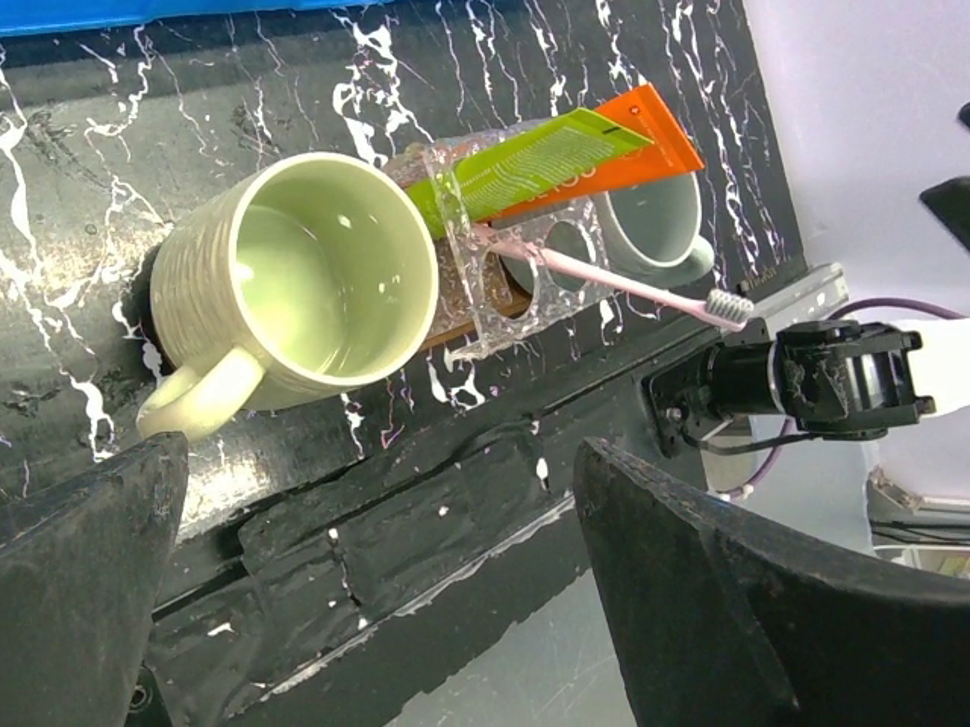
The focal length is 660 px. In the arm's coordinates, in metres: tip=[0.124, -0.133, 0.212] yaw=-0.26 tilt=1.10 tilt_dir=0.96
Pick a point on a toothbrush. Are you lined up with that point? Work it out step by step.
Toothbrush: at (723, 311)
Spot straight below the gripper: (145, 446)
Gap right in the image: about 0.213 m
Gap up in the image: about 0.063 m
Image right, in the arm's axes = (cos(yaw), sin(yaw)) = (cos(-0.26), sin(-0.26)) = (0.966, -0.257)
Image up, in the arm's axes = (-sin(yaw), cos(yaw)) = (0.257, 0.966)
Move = gap right * image right + gap up * image up = 0.213 * (0.966, -0.257) + 0.063 * (0.257, 0.966) = (0.222, 0.006) m
Goal = tip + move = (0.124, -0.133) + (0.222, 0.006) = (0.346, -0.127) m
Distance to move = sqrt(0.222^2 + 0.006^2) = 0.222 m
Lined up (within 0.02 m)? 0.222 >= 0.02, so no
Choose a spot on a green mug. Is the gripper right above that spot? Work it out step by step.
Green mug: at (294, 288)
Spot straight below the gripper: (145, 446)
Gap right in the image: about 0.058 m
Gap up in the image: about 0.078 m
Image right, in the arm's axes = (cos(yaw), sin(yaw)) = (cos(-0.26), sin(-0.26)) = (0.966, -0.257)
Image up, in the arm's axes = (-sin(yaw), cos(yaw)) = (0.257, 0.966)
Move = gap right * image right + gap up * image up = 0.058 * (0.966, -0.257) + 0.078 * (0.257, 0.966) = (0.076, 0.060) m
Goal = tip + move = (0.124, -0.133) + (0.076, 0.060) = (0.200, -0.073) m
Distance to move = sqrt(0.076^2 + 0.060^2) = 0.097 m
Lined up (within 0.02 m)? 0.097 >= 0.02, so no
